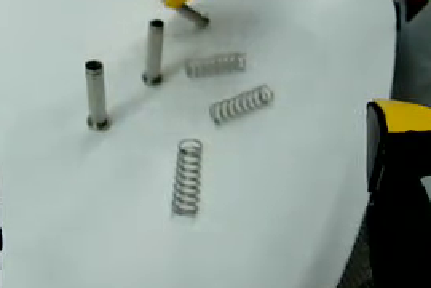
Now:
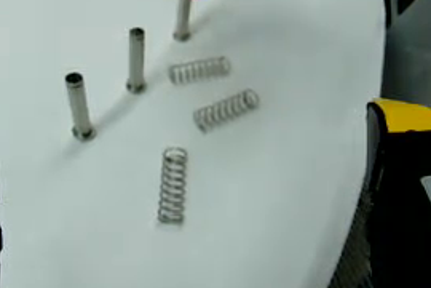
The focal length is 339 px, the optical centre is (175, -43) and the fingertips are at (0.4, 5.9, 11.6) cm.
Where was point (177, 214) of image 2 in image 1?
[191, 205]
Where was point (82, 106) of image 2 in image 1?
[99, 95]
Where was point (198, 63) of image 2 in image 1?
[215, 58]
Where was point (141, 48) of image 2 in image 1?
[159, 41]
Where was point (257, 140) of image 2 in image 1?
[272, 135]
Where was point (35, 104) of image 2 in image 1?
[49, 95]
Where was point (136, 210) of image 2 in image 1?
[150, 203]
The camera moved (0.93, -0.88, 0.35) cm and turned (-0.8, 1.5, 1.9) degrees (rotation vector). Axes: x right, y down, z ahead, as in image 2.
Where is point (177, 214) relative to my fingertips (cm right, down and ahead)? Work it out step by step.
In image 1: (191, 205)
Lens distortion: too large to triangulate
Depth ≈ 16.5 cm
Right of the camera ≈ 0.1 cm
Down from the camera ≈ 15.8 cm
Offset = (right, down, depth) - fingertips = (0.1, 15.8, 16.5) - (0.4, 5.9, 11.6) = (-0.3, 9.9, 4.9) cm
Between the fingers? no
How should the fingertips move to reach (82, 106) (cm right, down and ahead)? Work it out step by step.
In image 1: (99, 95)
Lens distortion: too large to triangulate
Depth ≈ 19.8 cm
Right of the camera ≈ -6.0 cm
Down from the camera ≈ 9.6 cm
Offset = (right, down, depth) - fingertips = (-6.0, 9.6, 19.8) - (0.4, 5.9, 11.6) = (-6.4, 3.7, 8.2) cm
Between the fingers? no
